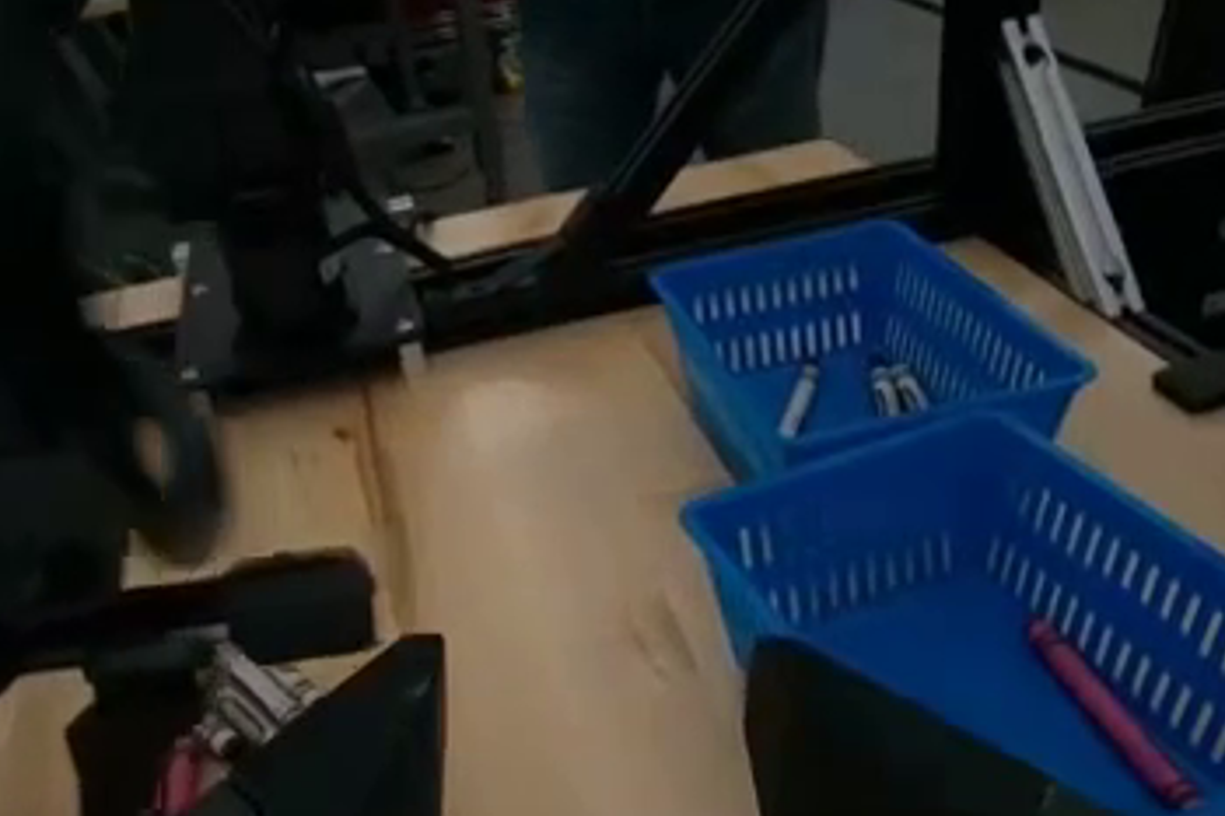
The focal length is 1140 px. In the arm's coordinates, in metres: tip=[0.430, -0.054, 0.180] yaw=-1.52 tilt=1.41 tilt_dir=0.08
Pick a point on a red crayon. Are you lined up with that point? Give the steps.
Red crayon: at (1163, 779)
Where the gripper would land if lowered straight down: below the picture
Offset right in the picture ≈ 0.137 m
Offset up in the picture ≈ 0.136 m
Picture right, in the arm's axes = (cos(yaw), sin(yaw)) = (cos(-1.52), sin(-1.52)) = (0.051, -0.999)
Picture up, in the arm's axes = (-sin(yaw), cos(yaw)) = (0.999, 0.051)
Move = offset right × picture right + offset up × picture up = 0.137 × (0.051, -0.999) + 0.136 × (0.999, 0.051) = (0.143, -0.130) m
New position = tip + move = (0.430, -0.054) + (0.143, -0.130) = (0.573, -0.184) m
Distance to move = √(0.143² + (-0.130)²) = 0.193 m
Lined up (within 0.02 m)? 0.193 ≥ 0.02, so no
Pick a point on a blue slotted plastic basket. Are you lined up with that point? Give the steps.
Blue slotted plastic basket: at (890, 555)
Where the gripper would land if lowered straight down: below the picture
Offset right in the picture ≈ 0.092 m
Offset up in the picture ≈ 0.226 m
Picture right, in the arm's axes = (cos(yaw), sin(yaw)) = (cos(-1.52), sin(-1.52)) = (0.051, -0.999)
Picture up, in the arm's axes = (-sin(yaw), cos(yaw)) = (0.999, 0.051)
Move = offset right × picture right + offset up × picture up = 0.092 × (0.051, -0.999) + 0.226 × (0.999, 0.051) = (0.230, -0.080) m
New position = tip + move = (0.430, -0.054) + (0.230, -0.080) = (0.660, -0.134) m
Distance to move = √(0.230² + (-0.080)²) = 0.244 m
Lined up (within 0.02 m)? 0.244 ≥ 0.02, so no
